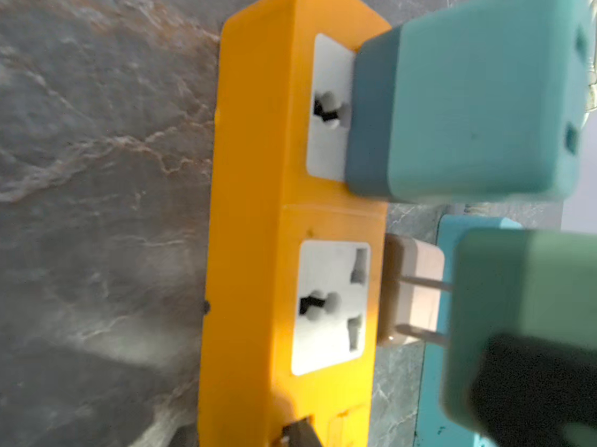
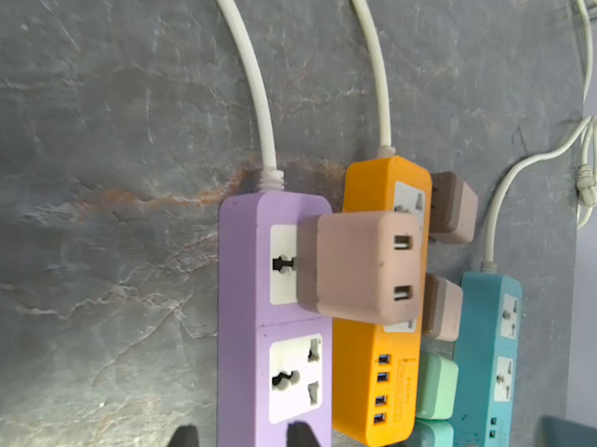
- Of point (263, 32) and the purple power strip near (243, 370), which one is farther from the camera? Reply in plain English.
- Looks like point (263, 32).
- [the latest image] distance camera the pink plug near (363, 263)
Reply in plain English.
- Close to 5.6 in.
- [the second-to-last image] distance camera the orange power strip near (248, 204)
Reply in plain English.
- Somewhere near 3.8 in.
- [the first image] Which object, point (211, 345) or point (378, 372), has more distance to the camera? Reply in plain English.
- Point (378, 372), I'd say.
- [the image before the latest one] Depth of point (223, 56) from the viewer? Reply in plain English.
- 4.2 in, roughly.
